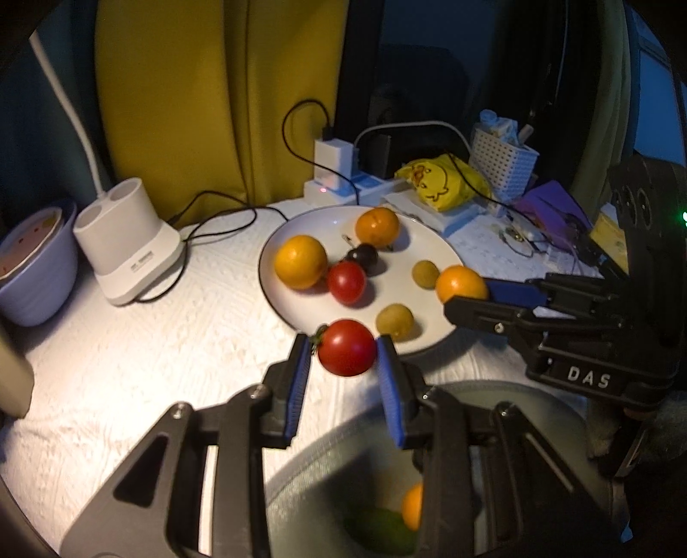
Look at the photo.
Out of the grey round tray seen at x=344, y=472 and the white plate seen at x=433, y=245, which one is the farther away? Farther: the white plate
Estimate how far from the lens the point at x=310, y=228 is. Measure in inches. Depth: 10.0 in.
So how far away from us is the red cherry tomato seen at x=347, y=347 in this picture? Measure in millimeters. Roughly 108 mm from the viewpoint.
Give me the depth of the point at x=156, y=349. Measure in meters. Looks like 0.160 m.
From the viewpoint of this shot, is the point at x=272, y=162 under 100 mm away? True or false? false
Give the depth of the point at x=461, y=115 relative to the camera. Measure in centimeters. Maybe 50.8 cm.
